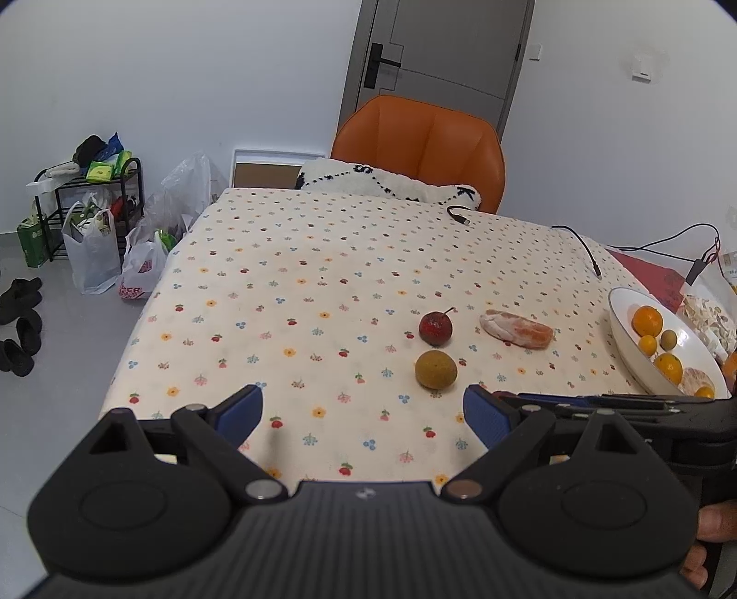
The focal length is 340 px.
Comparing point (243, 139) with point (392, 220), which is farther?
point (243, 139)

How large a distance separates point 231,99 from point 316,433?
64.18 inches

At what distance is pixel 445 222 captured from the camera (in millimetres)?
473

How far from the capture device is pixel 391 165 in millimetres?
903

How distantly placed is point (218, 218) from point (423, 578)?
39.2cm

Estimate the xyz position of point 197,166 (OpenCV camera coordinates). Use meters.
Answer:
(-0.717, -0.607, 1.256)

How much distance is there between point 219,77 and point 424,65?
0.972m

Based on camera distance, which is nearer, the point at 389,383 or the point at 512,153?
the point at 389,383

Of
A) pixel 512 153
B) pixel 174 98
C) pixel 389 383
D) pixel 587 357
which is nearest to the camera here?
pixel 389 383

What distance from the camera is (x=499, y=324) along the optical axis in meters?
0.270

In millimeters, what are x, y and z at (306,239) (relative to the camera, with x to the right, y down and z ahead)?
(-62, -71, 353)

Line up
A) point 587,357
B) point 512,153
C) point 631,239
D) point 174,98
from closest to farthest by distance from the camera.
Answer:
point 587,357 < point 631,239 < point 174,98 < point 512,153

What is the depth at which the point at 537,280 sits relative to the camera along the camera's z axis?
384 mm

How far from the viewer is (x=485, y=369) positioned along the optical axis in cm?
24.4

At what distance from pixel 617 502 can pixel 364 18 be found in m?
1.745

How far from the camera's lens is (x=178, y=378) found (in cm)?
18.5

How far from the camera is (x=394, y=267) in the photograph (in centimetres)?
33.9

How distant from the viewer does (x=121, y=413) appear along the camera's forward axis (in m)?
0.079

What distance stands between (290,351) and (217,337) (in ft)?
0.172

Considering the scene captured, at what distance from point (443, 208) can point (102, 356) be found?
125.3cm

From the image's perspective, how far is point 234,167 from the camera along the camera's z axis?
56.47 inches

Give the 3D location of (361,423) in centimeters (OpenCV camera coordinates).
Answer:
(-0.2, 6.6, 18.9)

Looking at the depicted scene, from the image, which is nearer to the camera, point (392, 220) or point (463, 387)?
point (463, 387)
